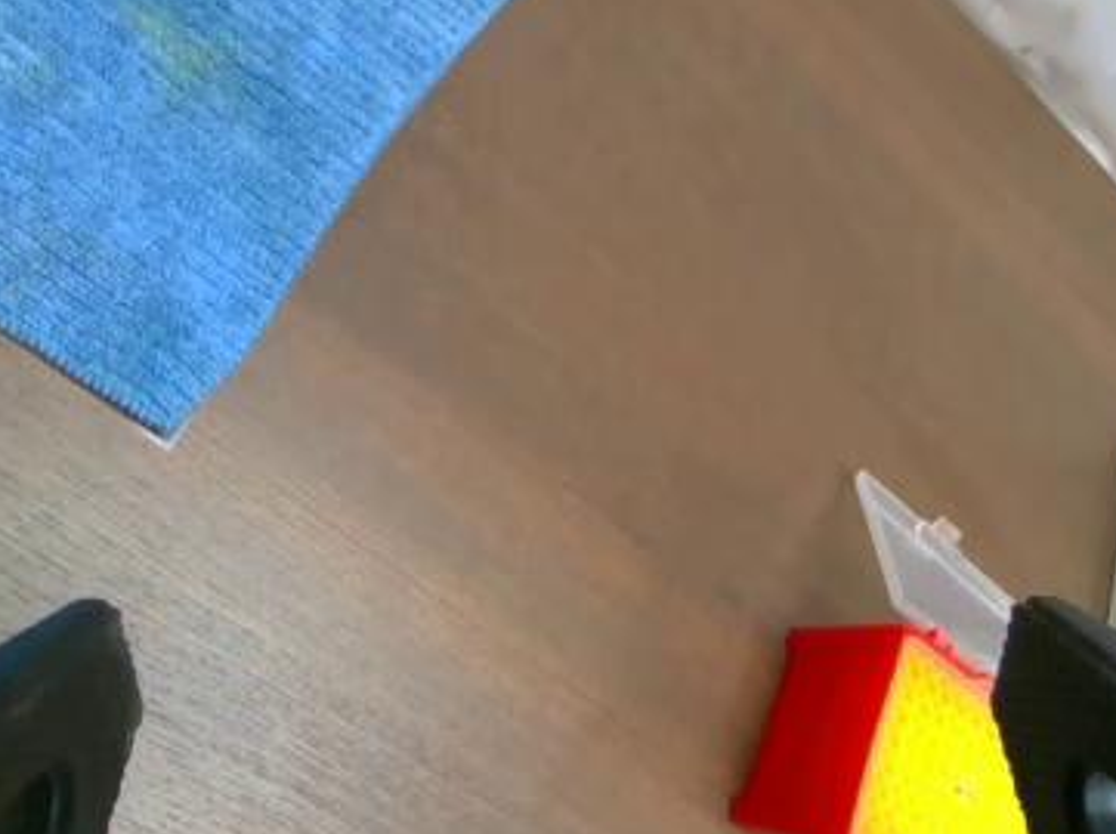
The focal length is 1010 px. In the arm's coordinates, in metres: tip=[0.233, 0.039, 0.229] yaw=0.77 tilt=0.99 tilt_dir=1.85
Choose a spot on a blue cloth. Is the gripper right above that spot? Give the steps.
Blue cloth: at (91, 118)
Where the gripper would land: (98, 650)
Gap right in the picture ≈ -0.032 m
Gap up in the picture ≈ 0.161 m
Picture right, in the arm's axes = (cos(yaw), sin(yaw)) = (cos(0.77), sin(0.77)) = (0.718, 0.696)
Picture up, in the arm's axes = (-sin(yaw), cos(yaw)) = (-0.696, 0.718)
Move = gap right × picture right + gap up × picture up = -0.032 × (0.718, 0.696) + 0.161 × (-0.696, 0.718) = (-0.135, 0.093) m
Goal = tip + move = (0.233, 0.039) + (-0.135, 0.093) = (0.098, 0.132) m
Distance to move = √((-0.135)² + 0.093²) = 0.164 m
Lined up (within 0.02 m)? 0.164 ≥ 0.02, so no
